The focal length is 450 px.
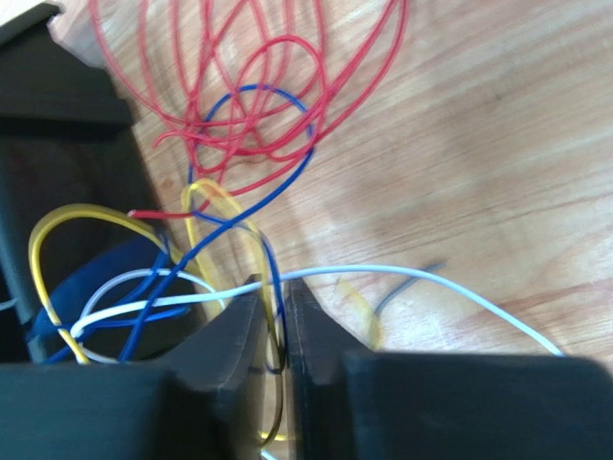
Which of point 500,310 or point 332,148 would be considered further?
point 332,148

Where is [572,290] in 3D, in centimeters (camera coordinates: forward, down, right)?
(13.9, 1.8, 8.0)

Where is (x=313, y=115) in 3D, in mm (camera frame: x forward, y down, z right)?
(173, -44, 2)

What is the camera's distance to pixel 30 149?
172 mm

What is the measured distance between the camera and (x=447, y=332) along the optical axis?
0.161 metres

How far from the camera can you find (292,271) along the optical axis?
0.626 ft

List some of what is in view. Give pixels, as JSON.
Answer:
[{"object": "blue cable", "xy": [253, 210]}, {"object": "white cable", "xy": [421, 274]}, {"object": "yellow cable", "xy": [35, 250]}]

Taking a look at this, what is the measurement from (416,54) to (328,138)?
0.042 metres

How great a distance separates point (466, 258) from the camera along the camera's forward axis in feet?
0.502

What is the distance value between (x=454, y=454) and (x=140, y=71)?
228 mm

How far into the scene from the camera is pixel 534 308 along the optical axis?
0.145m

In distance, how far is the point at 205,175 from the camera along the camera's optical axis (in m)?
0.206

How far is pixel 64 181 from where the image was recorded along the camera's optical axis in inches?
7.13

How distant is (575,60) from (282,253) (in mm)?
120

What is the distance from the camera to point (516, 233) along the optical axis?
14.4 centimetres

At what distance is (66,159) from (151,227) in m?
0.048

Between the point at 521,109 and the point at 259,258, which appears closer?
the point at 521,109

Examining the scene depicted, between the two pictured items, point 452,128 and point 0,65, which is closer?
point 452,128
